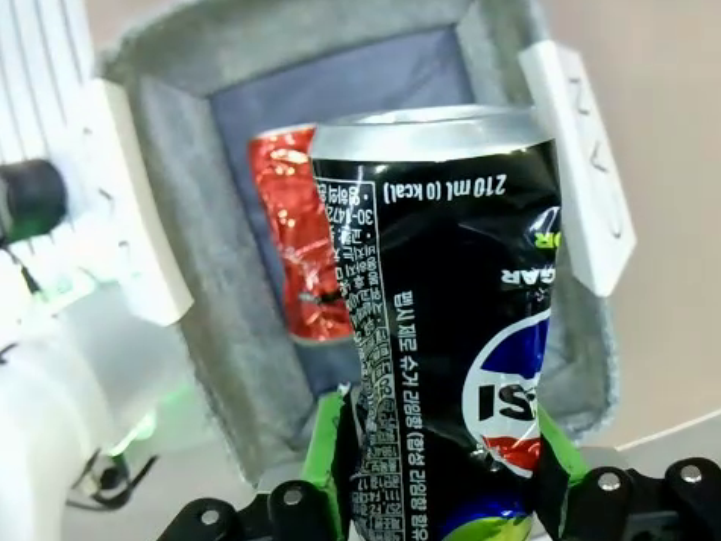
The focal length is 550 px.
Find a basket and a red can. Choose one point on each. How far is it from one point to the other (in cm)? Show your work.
Basket: pixel (214, 208), depth ~ 33.0 cm
Red can: pixel (296, 237), depth ~ 30.1 cm
Offset in the image plane ~ 6.4 cm
Depth offset = 33.0 - 30.1 = 2.9 cm
Total distance = sqrt(offset in the image plane**2 + depth offset**2) = sqrt(6.4**2 + 2.9**2) = 7.0 cm
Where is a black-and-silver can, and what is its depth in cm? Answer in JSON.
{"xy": [440, 376], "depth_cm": 10.8}
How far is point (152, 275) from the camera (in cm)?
26.3
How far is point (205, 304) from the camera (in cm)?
32.6
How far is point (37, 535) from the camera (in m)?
0.26
